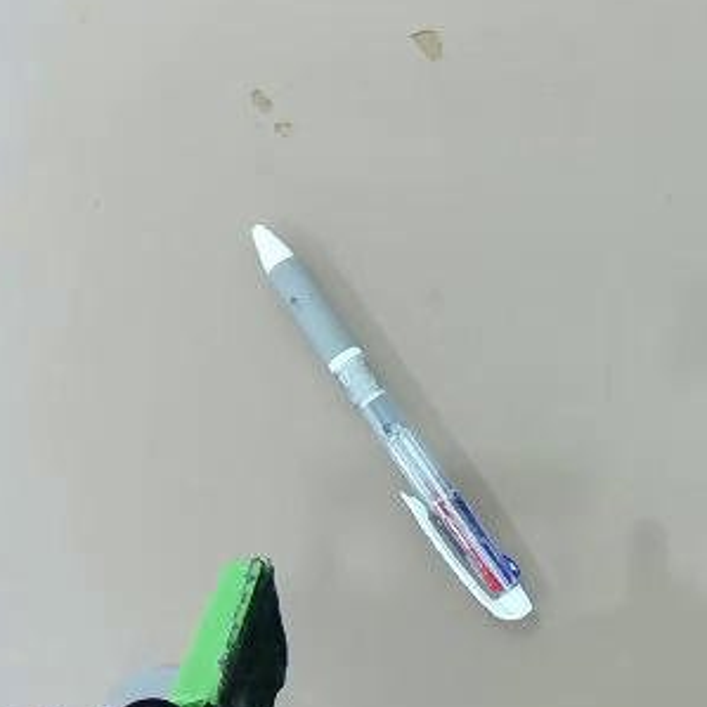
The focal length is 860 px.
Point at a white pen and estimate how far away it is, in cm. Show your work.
Pixel: (391, 433)
Endpoints: (250, 238), (520, 618)
Size in the image = √((520 - 250)² + (618 - 238)²) = 466 px
True size ≈ 14.1 cm
Distance from the camera = focal length × true size / size in the image = 860 × 14.1 / 466 = 26.0 cm
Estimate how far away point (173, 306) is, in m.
0.265
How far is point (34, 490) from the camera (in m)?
0.266
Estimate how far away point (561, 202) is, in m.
0.251
